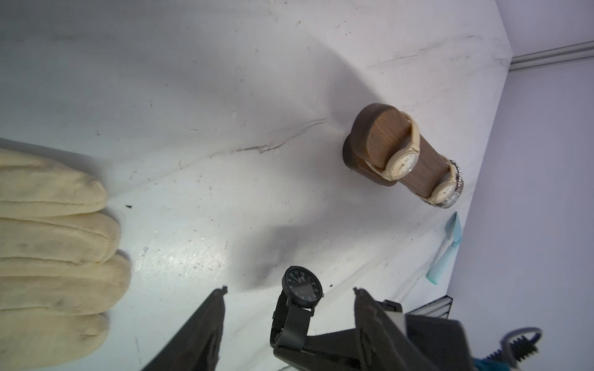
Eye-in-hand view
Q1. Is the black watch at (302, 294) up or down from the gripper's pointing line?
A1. Down.

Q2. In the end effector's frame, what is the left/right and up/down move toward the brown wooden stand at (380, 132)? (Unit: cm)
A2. 7.8 centimetres to the right / 4.2 centimetres up.

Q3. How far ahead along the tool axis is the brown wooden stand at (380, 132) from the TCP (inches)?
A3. 4.8 inches.

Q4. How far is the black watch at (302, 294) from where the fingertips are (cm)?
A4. 10.7 centimetres.

